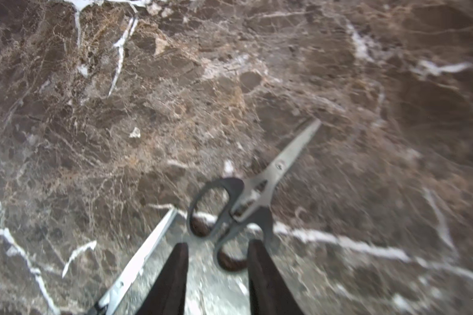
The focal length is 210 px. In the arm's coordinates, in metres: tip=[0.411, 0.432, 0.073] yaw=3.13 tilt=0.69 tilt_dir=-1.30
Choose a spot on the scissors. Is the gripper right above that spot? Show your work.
Scissors: pixel (239, 187)
Going straight down, the gripper lands at: (230, 229)
Error right in the image ≈ 0.007 m
Error up in the image ≈ 0.027 m
Image right, in the arm's axes = (cos(yaw), sin(yaw)) = (cos(3.13), sin(3.13)) = (-1.000, 0.012)
Image up, in the arm's axes = (-sin(yaw), cos(yaw)) = (-0.012, -1.000)
Move = error right * image right + error up * image up = 0.007 * (-1.000, 0.012) + 0.027 * (-0.012, -1.000) = (-0.007, -0.027) m
New position = tip + move = (0.411, 0.432) + (-0.007, -0.027) = (0.404, 0.405) m
Length of the move = sqrt((-0.007)^2 + (-0.027)^2) = 0.028 m
Lined up (within 0.02 m)? 0.028 >= 0.02, so no
